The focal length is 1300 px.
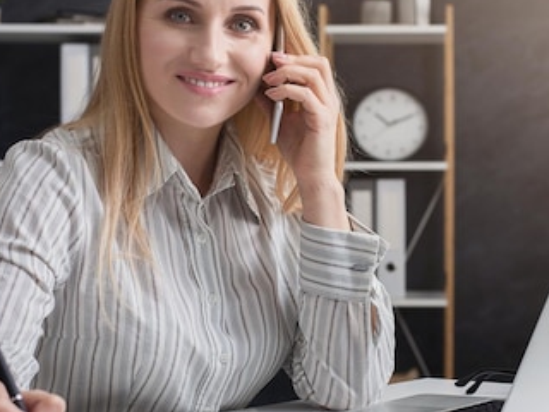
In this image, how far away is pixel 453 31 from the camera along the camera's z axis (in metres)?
4.24

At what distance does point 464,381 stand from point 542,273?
2.45 meters

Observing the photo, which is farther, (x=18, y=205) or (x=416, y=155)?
(x=416, y=155)

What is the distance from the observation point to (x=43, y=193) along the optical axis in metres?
1.70

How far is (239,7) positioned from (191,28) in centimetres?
7

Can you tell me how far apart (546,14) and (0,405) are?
3334mm

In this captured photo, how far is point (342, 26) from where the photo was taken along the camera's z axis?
3.98 meters

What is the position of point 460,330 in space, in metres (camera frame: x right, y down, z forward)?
(0.62, 0.42, 4.32)

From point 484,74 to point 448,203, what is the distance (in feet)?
1.79

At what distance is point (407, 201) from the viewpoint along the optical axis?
14.1 feet

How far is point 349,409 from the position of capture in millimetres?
1804

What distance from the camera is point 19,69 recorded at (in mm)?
4334

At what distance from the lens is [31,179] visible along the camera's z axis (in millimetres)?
1711

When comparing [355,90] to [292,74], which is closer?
[292,74]

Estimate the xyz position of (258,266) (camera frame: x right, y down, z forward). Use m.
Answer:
(-0.02, 0.09, 1.90)

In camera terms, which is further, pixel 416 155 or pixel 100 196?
pixel 416 155

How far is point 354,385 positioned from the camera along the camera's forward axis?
1813mm

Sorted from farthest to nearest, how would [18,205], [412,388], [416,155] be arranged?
[416,155], [412,388], [18,205]

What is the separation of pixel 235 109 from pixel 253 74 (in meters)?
0.06

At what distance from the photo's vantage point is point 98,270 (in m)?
1.74

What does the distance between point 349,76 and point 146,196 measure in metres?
2.54

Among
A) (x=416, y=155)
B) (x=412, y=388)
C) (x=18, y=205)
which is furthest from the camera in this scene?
(x=416, y=155)

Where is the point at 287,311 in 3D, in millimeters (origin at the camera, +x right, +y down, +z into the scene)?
(19, 155, 1913)
